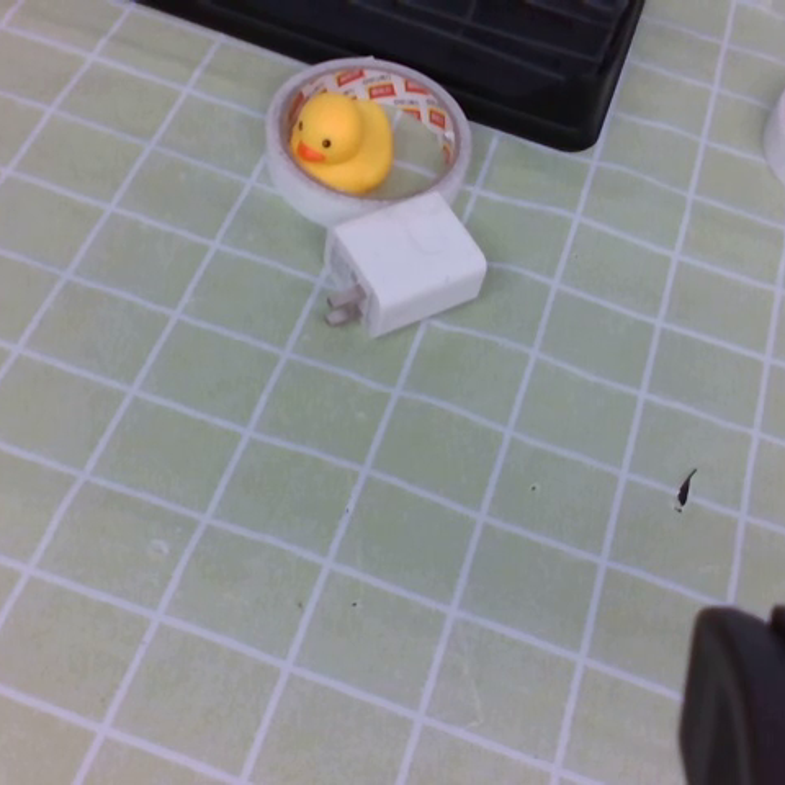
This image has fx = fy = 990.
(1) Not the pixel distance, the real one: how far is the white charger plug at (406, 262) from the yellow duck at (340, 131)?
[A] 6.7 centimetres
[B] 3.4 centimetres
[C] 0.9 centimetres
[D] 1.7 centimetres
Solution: A
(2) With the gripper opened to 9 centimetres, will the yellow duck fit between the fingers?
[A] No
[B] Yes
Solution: B
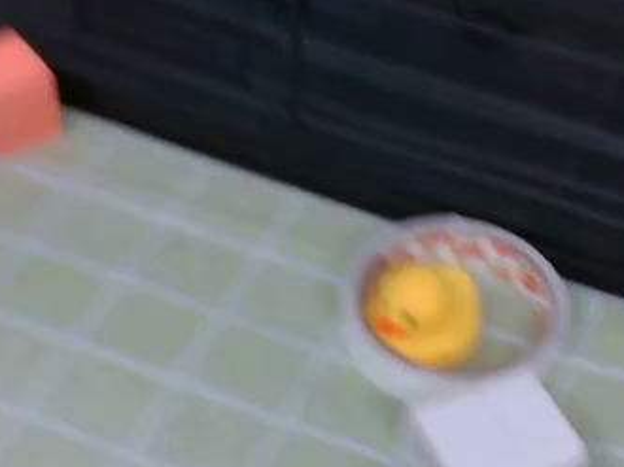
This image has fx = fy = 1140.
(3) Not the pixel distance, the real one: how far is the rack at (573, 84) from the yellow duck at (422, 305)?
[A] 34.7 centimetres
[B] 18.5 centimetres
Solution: B
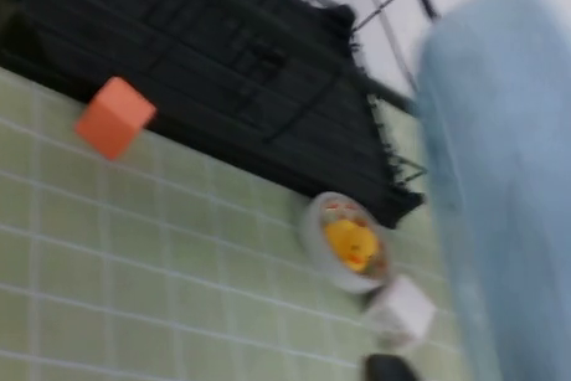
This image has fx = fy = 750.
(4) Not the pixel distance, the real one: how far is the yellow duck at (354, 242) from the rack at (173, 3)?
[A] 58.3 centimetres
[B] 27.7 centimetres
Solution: B
